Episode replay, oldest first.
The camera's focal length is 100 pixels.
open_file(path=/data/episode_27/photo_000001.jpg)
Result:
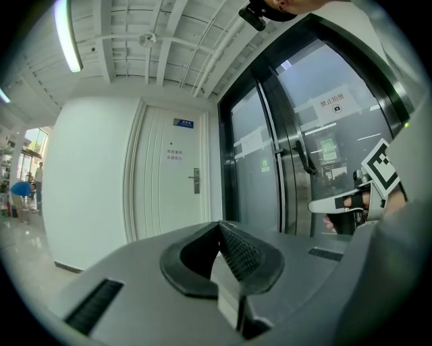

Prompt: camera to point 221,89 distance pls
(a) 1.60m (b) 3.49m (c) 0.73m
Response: a

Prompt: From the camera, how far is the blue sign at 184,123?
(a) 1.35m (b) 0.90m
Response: a

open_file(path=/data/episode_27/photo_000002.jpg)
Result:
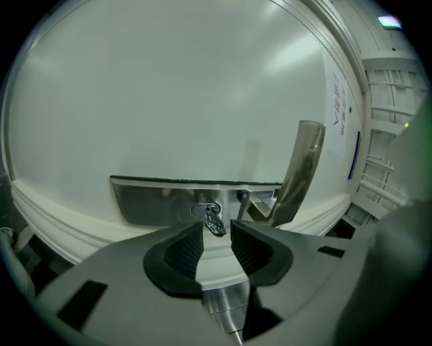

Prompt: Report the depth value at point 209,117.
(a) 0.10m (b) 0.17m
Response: a

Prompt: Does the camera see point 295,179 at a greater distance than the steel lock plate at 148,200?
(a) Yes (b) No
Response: b

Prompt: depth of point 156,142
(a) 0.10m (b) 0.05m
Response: a

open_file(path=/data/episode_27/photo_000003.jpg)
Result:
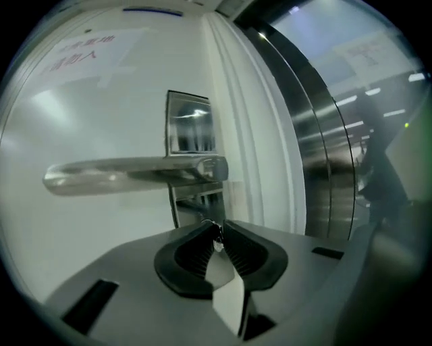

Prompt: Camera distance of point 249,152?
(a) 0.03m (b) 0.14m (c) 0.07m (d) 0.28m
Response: b

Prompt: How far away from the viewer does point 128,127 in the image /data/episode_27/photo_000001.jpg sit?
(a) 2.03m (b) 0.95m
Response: b

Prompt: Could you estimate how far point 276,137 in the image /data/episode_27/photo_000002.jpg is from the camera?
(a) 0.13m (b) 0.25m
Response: a

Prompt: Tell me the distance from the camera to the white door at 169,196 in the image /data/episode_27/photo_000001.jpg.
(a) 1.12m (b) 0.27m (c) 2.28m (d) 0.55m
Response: a

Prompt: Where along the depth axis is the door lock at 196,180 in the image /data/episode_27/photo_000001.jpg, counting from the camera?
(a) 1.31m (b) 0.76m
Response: a

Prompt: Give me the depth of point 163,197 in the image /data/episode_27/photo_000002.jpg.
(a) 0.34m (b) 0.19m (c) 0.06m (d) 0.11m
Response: d

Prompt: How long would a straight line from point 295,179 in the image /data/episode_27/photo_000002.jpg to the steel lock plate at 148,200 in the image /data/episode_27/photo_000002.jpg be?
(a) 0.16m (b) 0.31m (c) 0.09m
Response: a

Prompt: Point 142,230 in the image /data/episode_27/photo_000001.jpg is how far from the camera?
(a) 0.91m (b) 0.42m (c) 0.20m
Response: a

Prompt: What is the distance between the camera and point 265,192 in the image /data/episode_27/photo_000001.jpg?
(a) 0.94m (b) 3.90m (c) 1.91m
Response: a

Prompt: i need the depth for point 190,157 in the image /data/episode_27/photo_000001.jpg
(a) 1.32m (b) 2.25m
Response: a

